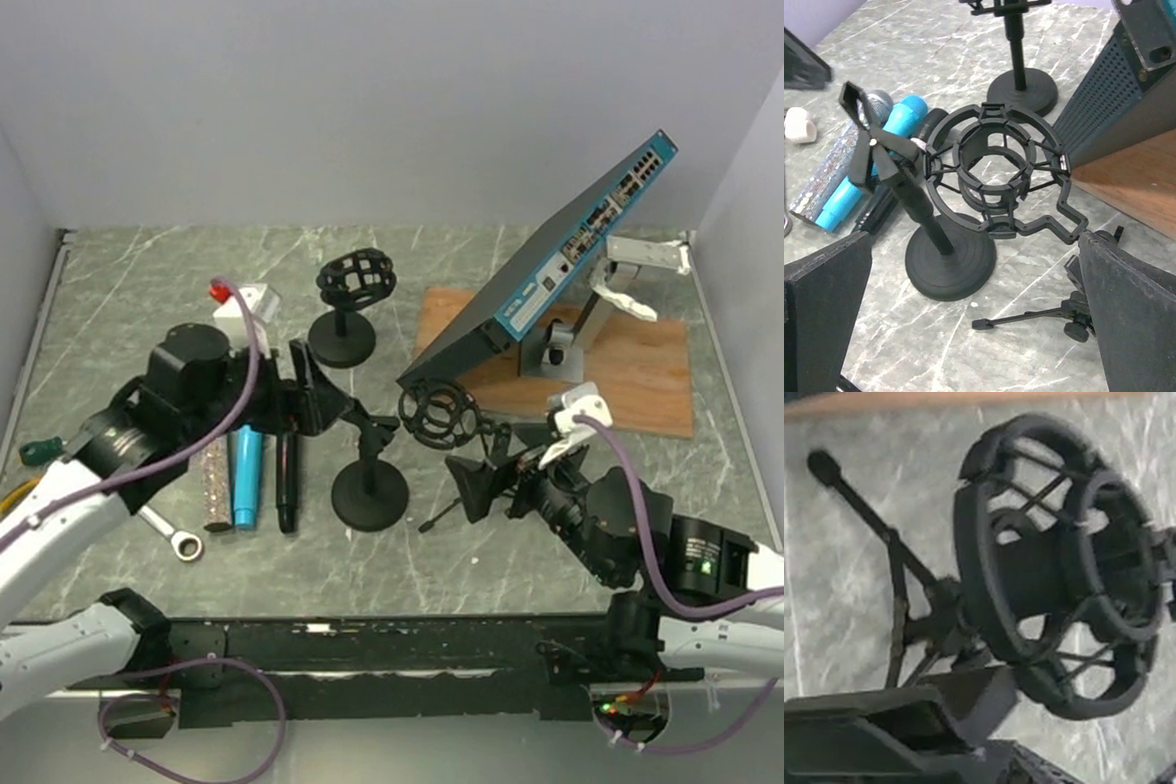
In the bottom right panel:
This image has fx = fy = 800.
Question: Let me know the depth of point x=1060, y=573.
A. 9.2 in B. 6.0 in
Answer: A.

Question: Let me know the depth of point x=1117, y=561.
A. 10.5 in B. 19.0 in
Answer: A.

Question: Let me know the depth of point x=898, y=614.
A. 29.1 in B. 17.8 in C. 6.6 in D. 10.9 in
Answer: B.

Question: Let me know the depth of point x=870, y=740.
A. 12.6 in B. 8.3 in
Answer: B.

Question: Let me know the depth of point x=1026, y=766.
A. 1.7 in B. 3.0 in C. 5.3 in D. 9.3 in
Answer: C.

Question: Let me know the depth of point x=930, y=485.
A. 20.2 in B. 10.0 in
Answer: A.

